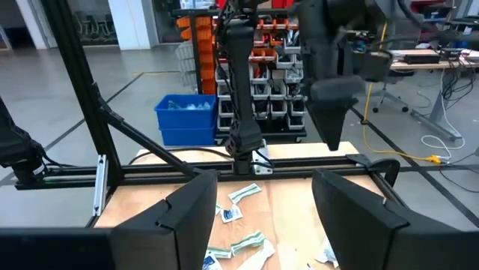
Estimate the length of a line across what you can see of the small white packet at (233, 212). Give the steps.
Real size: about 4.9 cm
Edge pixels: (222, 217), (240, 210)
Size in the image = sqrt((240 - 222)^2 + (217 - 210)^2) = 19 px
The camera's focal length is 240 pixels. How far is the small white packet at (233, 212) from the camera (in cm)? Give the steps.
Distance from the camera = focal length * real size / size in the image = 240 * 4.9 / 19 = 61.9 cm
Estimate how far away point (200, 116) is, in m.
2.324
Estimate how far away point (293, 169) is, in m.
0.716
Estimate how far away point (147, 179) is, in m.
0.688
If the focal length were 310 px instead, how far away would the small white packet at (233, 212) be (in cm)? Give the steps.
Distance from the camera = focal length * real size / size in the image = 310 * 4.9 / 19 = 79.9 cm
